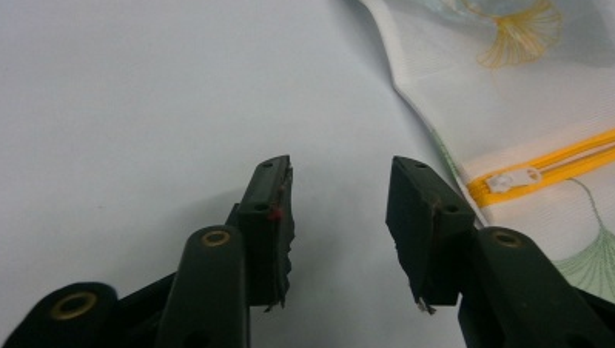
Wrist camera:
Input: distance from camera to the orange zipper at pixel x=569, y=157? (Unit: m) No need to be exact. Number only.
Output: 0.16
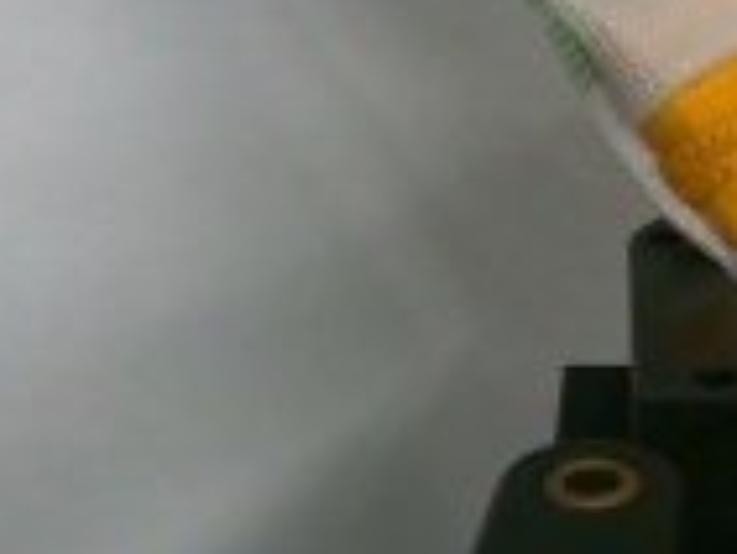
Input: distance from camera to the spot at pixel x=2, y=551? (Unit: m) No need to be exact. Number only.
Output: 0.13
